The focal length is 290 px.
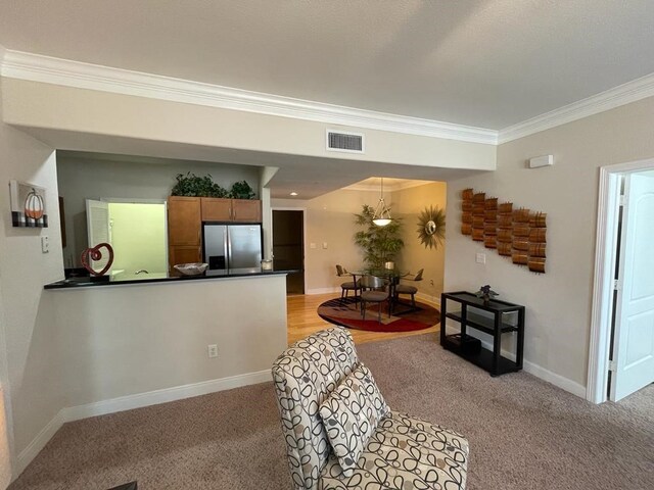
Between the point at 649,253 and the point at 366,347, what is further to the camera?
the point at 366,347

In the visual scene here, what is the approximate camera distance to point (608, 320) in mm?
2518

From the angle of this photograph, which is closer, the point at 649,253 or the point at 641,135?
the point at 641,135

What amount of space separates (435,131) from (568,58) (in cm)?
127

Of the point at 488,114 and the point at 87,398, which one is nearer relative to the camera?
the point at 87,398

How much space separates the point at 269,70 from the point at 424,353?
3361 mm

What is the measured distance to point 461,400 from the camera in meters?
2.57

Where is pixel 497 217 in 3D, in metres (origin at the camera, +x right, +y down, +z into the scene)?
(1.98, -0.31, 3.39)

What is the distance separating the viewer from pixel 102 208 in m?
4.27

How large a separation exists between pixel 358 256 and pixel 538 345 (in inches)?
184

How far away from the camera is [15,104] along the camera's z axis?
1855mm

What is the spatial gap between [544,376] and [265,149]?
3.49 m

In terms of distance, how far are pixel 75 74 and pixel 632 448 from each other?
4549 millimetres

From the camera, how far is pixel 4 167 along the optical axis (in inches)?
71.2

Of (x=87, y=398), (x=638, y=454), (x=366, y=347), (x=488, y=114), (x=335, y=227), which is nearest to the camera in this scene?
(x=638, y=454)

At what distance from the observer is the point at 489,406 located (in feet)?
8.13

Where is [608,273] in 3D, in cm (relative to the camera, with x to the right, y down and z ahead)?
(238, 24, 246)

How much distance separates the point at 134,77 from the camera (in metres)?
2.06

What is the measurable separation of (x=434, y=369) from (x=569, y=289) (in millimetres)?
1508

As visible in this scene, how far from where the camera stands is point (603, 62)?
193 centimetres

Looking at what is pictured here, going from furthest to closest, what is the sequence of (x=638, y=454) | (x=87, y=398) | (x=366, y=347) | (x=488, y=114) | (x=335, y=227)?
(x=335, y=227), (x=366, y=347), (x=488, y=114), (x=87, y=398), (x=638, y=454)

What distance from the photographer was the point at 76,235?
14.3 ft

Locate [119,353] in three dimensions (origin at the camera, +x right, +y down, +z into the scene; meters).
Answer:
(-1.75, 0.91, 2.45)
